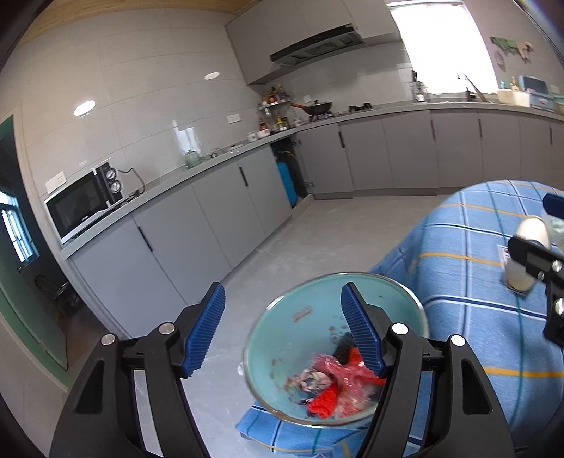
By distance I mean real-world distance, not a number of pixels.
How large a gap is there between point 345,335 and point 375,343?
0.34 m

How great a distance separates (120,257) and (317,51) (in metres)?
2.51

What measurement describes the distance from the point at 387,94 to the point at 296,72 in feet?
3.68

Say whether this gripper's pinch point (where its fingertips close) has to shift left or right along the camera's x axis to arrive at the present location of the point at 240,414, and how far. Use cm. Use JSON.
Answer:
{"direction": "left", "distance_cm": 16.7}

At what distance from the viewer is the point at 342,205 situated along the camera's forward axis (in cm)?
200.0

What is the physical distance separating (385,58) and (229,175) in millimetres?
2007

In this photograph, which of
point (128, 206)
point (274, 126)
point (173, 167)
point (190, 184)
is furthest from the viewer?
point (274, 126)

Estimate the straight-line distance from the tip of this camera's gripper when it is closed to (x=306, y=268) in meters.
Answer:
1.25

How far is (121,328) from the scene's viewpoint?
823mm

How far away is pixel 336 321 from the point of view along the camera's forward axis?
0.36 metres

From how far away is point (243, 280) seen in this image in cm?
145.2

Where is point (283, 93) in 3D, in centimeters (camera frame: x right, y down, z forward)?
(0.7, -168.9, 229.3)

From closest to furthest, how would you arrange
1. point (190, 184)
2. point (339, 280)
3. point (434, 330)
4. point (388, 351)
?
1. point (388, 351)
2. point (434, 330)
3. point (339, 280)
4. point (190, 184)

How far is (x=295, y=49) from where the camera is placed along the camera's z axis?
1.56m

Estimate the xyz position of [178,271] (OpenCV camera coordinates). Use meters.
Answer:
(-0.595, 0.228, 1.126)

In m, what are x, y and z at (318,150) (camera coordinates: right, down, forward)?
(0.347, -0.780, 1.973)

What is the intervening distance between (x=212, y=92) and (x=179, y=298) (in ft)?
6.45

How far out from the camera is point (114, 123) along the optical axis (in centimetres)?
115.0

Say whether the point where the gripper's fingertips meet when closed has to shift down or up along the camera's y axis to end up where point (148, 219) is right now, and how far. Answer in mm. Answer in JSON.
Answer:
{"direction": "up", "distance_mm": 97}

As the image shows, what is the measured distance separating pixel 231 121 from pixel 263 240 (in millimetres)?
1357

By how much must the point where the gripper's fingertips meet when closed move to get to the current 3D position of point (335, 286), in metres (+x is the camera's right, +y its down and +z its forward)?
(0.083, 0.053, 0.198)

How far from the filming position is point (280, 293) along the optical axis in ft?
4.05

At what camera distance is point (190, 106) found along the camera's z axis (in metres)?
1.67

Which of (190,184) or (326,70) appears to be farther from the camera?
(326,70)

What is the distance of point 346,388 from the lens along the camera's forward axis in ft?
0.86

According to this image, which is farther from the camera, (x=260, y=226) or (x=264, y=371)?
(x=260, y=226)

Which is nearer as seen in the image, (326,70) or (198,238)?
(198,238)
